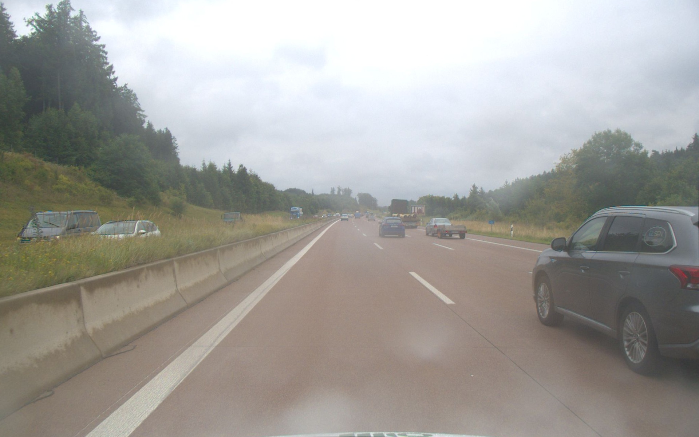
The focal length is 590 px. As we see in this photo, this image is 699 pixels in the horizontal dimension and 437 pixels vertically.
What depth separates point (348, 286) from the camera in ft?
43.6

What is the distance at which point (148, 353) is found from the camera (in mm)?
6640

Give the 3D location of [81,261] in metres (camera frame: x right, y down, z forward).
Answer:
(-3.41, 0.55, 7.32)

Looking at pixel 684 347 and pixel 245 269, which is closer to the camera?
pixel 684 347

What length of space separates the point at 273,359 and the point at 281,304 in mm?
4027

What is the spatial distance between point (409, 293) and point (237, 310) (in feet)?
12.5

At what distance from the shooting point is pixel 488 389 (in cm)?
533

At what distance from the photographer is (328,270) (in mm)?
16995

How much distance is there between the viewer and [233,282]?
536 inches

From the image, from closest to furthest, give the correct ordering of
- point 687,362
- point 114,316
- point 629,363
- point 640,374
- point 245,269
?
point 687,362
point 640,374
point 629,363
point 114,316
point 245,269

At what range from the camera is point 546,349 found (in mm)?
7030

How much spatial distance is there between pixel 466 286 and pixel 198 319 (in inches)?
261

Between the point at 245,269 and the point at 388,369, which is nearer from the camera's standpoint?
the point at 388,369

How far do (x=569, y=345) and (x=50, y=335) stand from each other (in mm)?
5766

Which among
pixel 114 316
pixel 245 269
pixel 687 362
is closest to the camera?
pixel 687 362

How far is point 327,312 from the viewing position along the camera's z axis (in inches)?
375

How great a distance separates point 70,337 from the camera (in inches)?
227

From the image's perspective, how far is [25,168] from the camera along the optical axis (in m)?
67.2

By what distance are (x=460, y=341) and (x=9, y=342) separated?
500 cm

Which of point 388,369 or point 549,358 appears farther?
point 549,358

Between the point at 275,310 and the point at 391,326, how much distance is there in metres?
2.35

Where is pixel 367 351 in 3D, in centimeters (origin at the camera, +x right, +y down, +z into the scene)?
(14, 150, 678)

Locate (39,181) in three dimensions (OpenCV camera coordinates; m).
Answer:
(-36.60, -3.64, 68.13)
